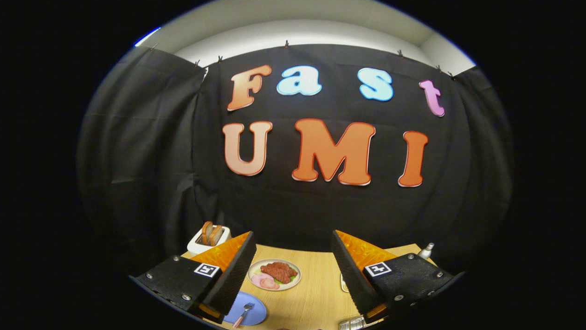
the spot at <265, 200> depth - 76.7 centimeters
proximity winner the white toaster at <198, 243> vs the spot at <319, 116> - the white toaster at <198, 243>
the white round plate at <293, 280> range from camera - 38.4 centimeters
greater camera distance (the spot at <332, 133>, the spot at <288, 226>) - the spot at <288, 226>
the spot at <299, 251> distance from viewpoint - 59.8 centimeters
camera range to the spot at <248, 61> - 72.8 centimeters
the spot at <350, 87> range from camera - 60.4 centimeters
